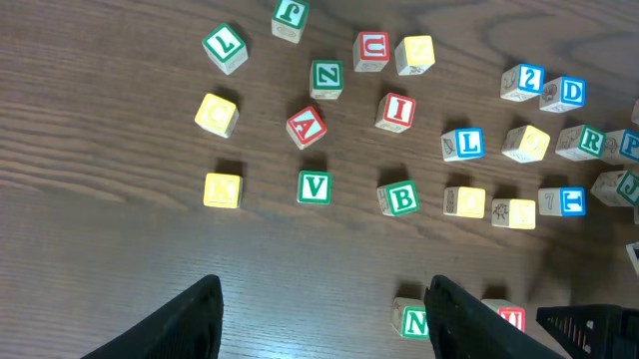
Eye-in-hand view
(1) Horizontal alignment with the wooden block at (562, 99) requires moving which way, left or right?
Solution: Right, I think.
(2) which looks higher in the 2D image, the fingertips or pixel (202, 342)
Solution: The fingertips are higher in the 2D image.
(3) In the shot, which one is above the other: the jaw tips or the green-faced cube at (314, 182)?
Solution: In the shot, the green-faced cube at (314, 182) is above the jaw tips.
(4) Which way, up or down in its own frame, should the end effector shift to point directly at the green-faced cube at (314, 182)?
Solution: Go down.
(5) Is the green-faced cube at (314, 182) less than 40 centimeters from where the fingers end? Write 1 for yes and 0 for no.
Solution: 1
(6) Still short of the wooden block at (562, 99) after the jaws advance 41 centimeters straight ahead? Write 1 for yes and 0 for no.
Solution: 0
